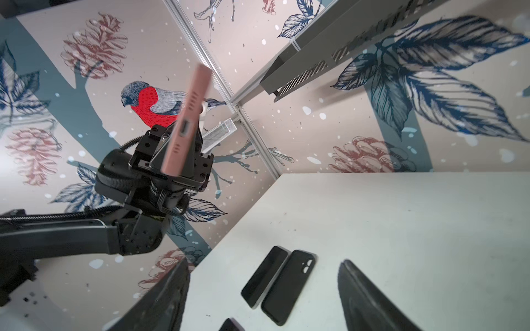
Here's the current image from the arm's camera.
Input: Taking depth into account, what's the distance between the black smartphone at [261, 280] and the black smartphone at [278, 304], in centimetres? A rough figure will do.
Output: Roughly 8 centimeters.
